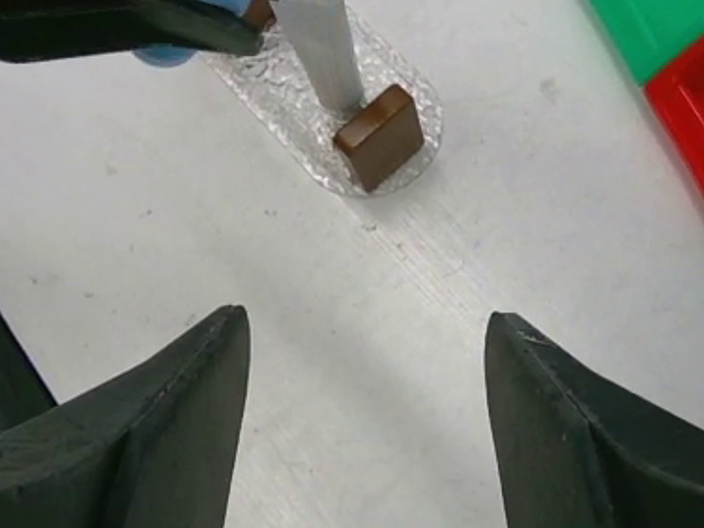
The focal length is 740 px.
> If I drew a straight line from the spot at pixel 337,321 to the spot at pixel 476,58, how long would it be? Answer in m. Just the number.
0.232
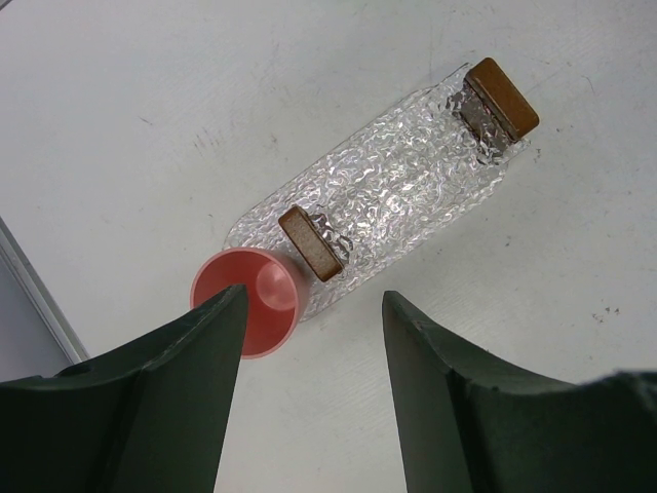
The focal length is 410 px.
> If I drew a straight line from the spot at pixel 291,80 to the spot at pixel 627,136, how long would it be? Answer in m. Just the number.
0.298
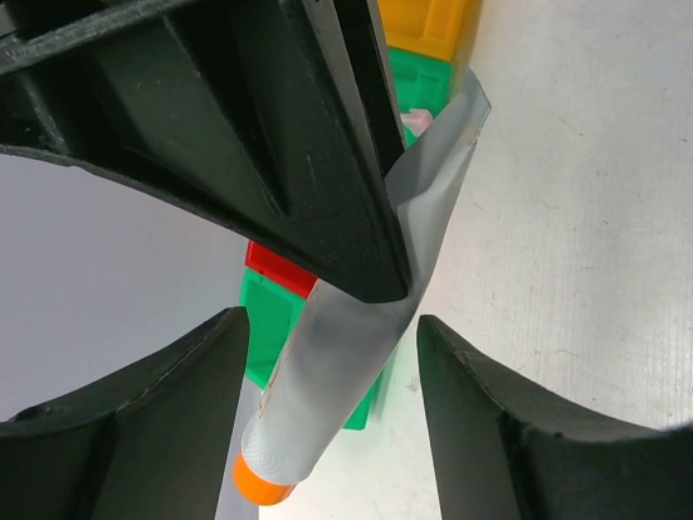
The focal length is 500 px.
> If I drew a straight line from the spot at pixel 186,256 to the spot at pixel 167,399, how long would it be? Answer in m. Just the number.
0.584
